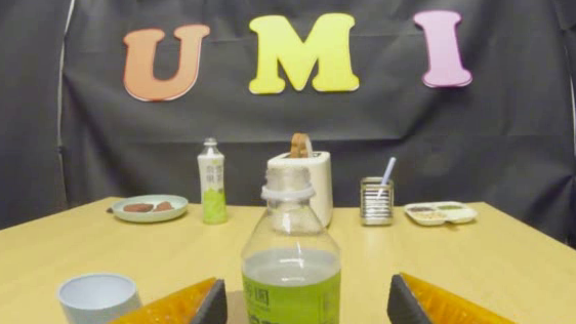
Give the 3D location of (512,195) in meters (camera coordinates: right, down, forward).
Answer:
(0.643, 0.118, 0.786)

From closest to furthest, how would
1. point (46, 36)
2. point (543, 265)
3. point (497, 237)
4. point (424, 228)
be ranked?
point (543, 265)
point (497, 237)
point (424, 228)
point (46, 36)

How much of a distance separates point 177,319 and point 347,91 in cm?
88.2

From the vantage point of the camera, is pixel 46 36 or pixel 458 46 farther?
pixel 46 36

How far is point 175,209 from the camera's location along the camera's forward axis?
0.744 meters

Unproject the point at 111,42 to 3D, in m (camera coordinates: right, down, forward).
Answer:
(-0.673, -0.502, 1.032)

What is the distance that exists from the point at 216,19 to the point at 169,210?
27.68 inches

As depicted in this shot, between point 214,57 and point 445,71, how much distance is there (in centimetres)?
70.0

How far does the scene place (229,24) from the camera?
0.964 m

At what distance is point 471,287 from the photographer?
358mm

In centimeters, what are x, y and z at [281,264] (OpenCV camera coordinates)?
(-0.4, 6.1, 16.6)

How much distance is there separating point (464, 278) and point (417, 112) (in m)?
0.597

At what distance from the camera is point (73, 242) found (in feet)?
1.777

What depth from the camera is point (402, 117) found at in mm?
875

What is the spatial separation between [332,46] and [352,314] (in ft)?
2.710

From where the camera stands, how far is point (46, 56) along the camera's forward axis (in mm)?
981

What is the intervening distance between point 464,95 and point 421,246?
1.833ft

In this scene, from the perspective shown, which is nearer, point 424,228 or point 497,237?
point 497,237

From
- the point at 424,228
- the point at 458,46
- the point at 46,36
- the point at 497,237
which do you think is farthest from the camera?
the point at 46,36

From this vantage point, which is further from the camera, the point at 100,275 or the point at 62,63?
the point at 62,63

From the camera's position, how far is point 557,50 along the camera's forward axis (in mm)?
696

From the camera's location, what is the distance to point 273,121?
3.117ft

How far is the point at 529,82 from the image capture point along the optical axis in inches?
29.44
